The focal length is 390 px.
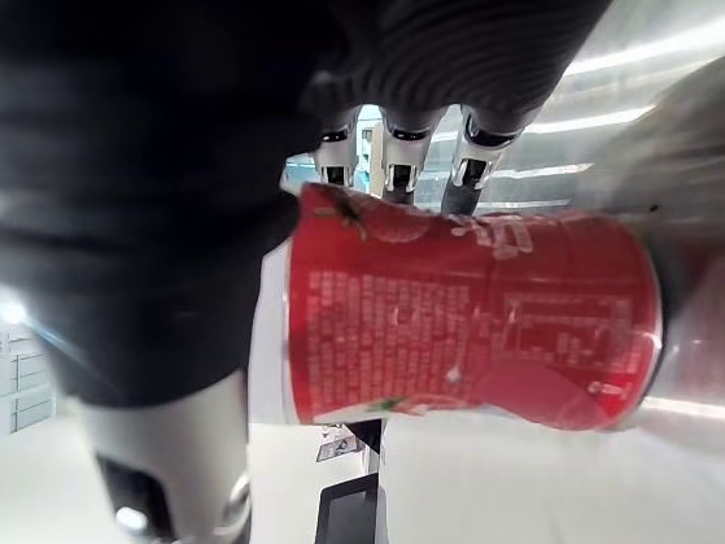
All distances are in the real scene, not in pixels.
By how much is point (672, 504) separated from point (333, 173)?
0.508 feet

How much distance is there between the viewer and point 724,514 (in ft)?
0.38

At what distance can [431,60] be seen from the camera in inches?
2.78

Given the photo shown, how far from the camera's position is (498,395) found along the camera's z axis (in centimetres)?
9.7

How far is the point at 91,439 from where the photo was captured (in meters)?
0.06

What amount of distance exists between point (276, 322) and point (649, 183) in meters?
0.12

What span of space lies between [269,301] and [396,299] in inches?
1.11

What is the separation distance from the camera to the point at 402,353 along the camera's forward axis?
90 millimetres

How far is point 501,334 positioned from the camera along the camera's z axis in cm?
9.2

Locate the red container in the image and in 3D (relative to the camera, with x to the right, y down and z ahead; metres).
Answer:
(475, 323), at (0.026, 0.012, 0.091)

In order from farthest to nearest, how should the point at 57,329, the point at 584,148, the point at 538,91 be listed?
the point at 584,148, the point at 538,91, the point at 57,329

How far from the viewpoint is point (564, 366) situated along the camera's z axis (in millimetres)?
96

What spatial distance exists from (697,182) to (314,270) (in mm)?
113

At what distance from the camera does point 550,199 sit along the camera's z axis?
0.555 ft

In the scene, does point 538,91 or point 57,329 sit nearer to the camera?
point 57,329

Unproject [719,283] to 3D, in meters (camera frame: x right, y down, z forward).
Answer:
(0.085, 0.003, 0.098)

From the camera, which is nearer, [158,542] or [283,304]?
[158,542]

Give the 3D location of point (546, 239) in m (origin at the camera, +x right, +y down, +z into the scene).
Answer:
(0.045, -0.008, 0.100)
